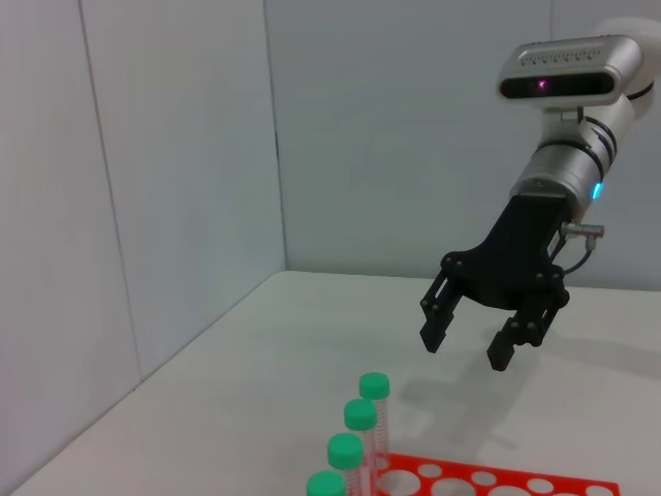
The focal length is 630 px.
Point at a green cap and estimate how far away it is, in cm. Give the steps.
Pixel: (345, 446)
Opposite edges: (327, 451), (363, 451)
Size in the image = 363 − 327 = 36 px
Actual size ≈ 2.0 cm
Depth = focal length × actual size / size in the image = 630 × 2.0 / 36 = 35.0 cm
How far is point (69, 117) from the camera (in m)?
0.56
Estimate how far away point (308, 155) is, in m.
0.96
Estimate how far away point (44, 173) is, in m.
0.54
